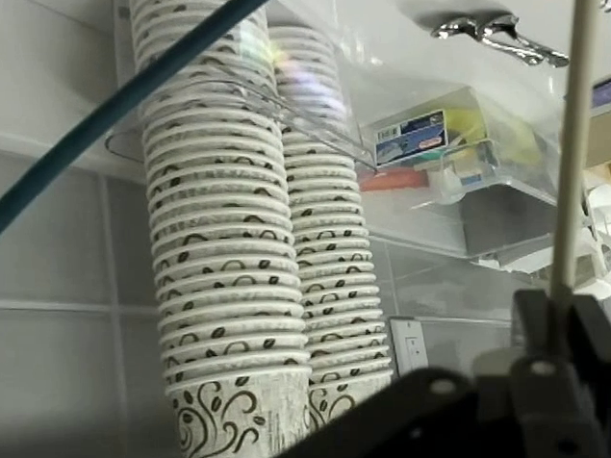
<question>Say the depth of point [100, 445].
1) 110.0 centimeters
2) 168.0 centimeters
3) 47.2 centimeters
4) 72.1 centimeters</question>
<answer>3</answer>
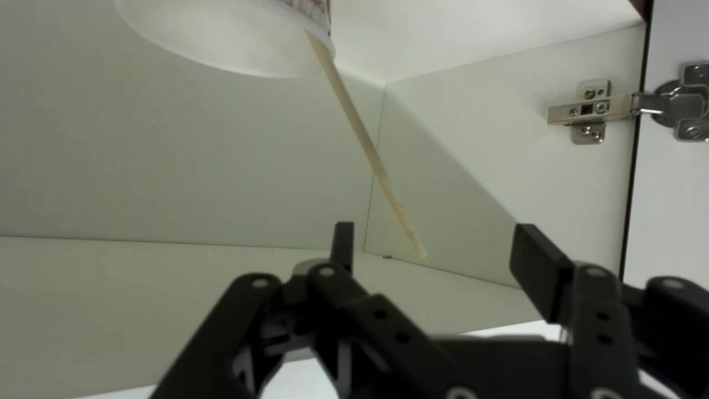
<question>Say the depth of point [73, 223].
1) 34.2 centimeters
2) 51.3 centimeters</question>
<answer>1</answer>
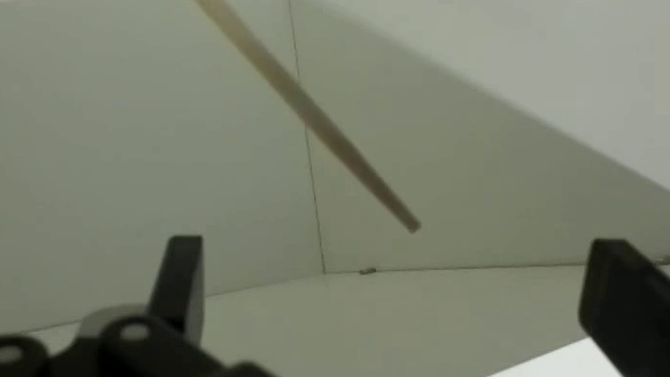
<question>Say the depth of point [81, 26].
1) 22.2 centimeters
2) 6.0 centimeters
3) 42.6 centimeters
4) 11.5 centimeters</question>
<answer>3</answer>
